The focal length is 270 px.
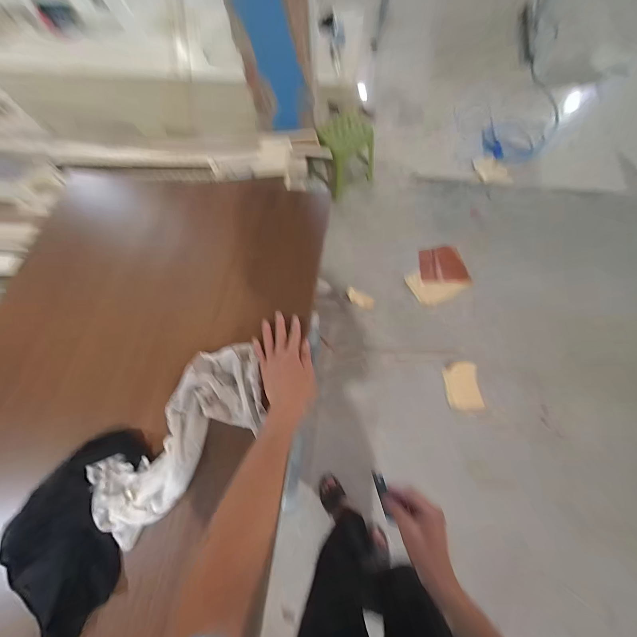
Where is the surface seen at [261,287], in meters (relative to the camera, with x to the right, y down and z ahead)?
(-0.123, -0.067, 0.580)

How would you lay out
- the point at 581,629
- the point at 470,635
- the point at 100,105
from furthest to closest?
1. the point at 100,105
2. the point at 581,629
3. the point at 470,635

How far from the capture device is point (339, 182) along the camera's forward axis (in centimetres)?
161.6

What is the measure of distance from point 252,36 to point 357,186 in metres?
0.994

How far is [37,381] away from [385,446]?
1269 mm

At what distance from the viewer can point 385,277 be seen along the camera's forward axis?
1503 mm

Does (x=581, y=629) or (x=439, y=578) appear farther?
(x=581, y=629)

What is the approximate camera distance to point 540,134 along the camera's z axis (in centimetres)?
153.0

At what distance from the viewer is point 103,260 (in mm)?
637

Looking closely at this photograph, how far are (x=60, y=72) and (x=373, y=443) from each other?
291.9 centimetres

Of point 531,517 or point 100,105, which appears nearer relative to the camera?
point 531,517

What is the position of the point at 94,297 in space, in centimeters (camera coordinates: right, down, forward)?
(-50.1, -4.7, 60.4)

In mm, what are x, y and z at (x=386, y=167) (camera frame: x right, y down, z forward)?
(421, -931, 1659)

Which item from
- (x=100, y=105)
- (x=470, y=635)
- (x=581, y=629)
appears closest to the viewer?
(x=470, y=635)

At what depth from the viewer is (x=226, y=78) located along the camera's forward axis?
1760 mm

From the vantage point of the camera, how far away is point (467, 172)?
175.1cm

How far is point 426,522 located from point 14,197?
83.56 inches

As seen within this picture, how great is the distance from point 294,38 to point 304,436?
68.41 inches

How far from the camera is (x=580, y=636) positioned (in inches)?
40.75

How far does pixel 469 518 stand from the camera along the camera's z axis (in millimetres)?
1311

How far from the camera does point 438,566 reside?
38.9cm

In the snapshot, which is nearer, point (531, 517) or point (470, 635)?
point (470, 635)

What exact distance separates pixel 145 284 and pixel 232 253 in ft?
0.700
